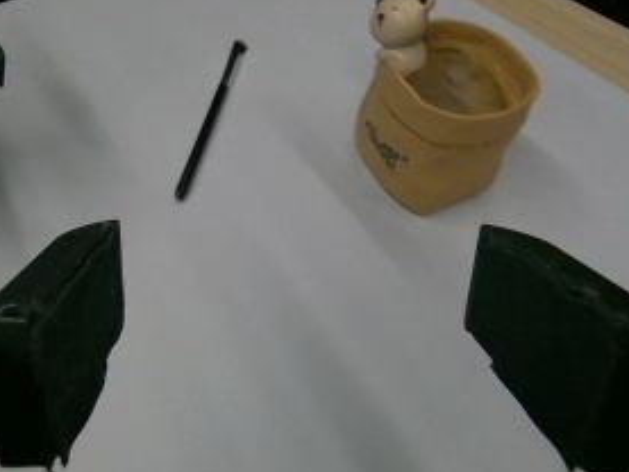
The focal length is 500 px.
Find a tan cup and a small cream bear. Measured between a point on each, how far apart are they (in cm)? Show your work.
Tan cup: pixel (432, 139), depth ≈ 23.5 cm
Small cream bear: pixel (398, 14), depth ≈ 22.8 cm
Gap in the image plane ≈ 6.0 cm
Depth gap = 23.5 - 22.8 = 0.7 cm
Total distance = √(gap in the image plane² + depth gap²) = √(6.0² + 0.7²) = 6.0 cm
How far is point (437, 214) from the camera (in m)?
0.28
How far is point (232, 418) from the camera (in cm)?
22.4
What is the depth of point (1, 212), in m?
0.30
